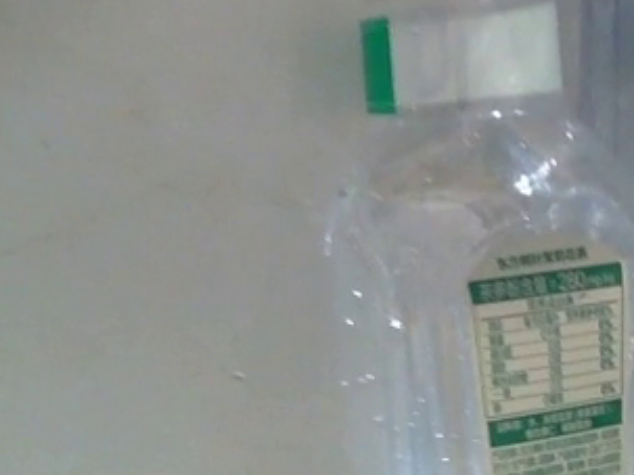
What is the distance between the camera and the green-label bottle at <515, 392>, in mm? 148
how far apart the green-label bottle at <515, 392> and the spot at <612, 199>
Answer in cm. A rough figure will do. 5
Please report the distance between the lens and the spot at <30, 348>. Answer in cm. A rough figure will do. 18
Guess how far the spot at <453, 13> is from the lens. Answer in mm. 152
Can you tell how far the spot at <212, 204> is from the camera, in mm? 188
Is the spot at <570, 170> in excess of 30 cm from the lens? Nope.
